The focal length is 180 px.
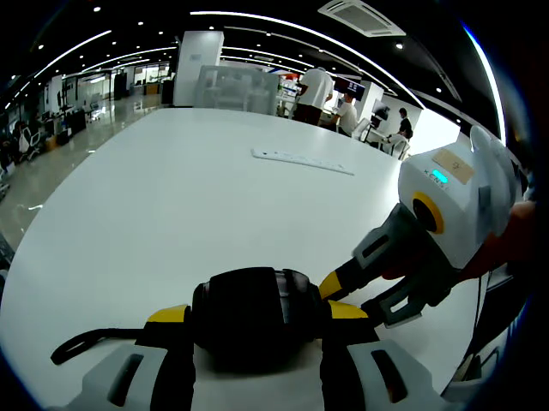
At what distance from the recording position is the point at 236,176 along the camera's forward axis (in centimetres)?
31.5

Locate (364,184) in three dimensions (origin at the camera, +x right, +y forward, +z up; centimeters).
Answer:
(27.5, 44.0, 8.8)

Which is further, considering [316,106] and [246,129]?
[316,106]

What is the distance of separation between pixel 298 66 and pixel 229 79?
642.5 cm

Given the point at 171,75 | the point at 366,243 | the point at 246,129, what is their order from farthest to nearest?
1. the point at 171,75
2. the point at 246,129
3. the point at 366,243

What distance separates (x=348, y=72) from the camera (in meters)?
4.625

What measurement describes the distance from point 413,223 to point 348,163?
48.4cm

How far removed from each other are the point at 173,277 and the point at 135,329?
2.66 inches

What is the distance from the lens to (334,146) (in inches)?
25.97

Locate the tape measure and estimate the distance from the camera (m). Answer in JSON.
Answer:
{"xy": [248, 330], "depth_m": 0.068}

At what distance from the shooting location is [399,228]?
0.123 metres

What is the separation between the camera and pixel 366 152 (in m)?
0.789

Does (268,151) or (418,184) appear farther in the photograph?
(268,151)

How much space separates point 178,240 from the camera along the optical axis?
191 millimetres

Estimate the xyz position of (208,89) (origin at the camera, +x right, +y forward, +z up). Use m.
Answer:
(-0.309, 0.791, 0.700)

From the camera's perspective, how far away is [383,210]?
36.0 centimetres

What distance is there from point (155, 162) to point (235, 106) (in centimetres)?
75.4

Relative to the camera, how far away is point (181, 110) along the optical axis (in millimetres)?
662
